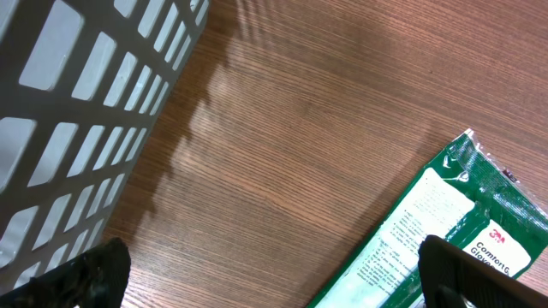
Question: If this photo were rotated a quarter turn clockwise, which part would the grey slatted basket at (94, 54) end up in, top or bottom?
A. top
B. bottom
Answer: A

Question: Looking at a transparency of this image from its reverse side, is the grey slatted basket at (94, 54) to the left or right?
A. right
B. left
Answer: A

